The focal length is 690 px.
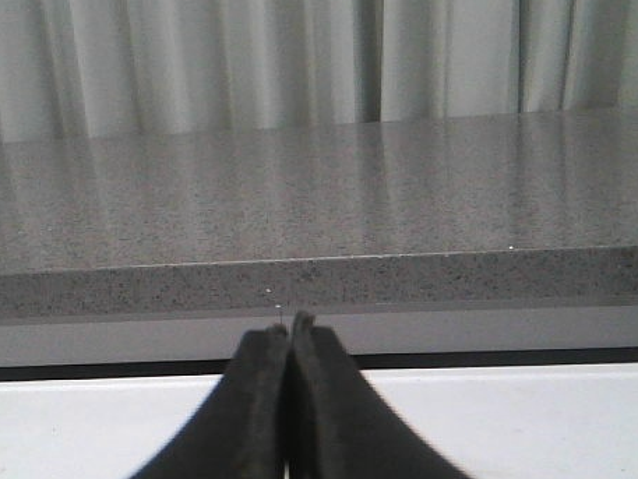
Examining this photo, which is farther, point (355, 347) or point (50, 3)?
point (50, 3)

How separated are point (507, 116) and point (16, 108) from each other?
30.47 inches

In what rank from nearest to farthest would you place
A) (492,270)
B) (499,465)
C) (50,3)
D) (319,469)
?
(319,469) → (499,465) → (492,270) → (50,3)

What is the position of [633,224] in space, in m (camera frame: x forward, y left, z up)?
(0.533, -0.235, 0.012)

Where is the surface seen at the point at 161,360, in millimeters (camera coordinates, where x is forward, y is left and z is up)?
(541, 124, -96)

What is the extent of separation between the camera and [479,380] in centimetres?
51.7

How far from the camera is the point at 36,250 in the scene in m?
0.558

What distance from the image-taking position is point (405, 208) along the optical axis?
2.013 ft

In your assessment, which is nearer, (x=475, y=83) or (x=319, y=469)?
(x=319, y=469)

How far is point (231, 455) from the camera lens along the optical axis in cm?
7.4

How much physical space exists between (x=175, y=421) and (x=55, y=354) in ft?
0.416

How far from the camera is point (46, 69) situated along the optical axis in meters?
1.101

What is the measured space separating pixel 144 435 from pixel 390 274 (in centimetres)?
20.4

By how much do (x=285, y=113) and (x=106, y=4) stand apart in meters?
0.326

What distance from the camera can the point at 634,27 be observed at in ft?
3.543

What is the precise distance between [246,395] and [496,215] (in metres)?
0.513

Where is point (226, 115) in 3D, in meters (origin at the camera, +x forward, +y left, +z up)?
(1.134, 0.153, 0.207)

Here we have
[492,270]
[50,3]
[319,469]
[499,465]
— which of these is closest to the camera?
[319,469]

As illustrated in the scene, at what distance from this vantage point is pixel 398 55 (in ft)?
3.507

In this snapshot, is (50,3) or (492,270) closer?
(492,270)

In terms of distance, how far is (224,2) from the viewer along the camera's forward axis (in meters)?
1.062

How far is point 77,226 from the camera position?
0.618 m

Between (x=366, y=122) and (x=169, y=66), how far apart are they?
0.324 meters
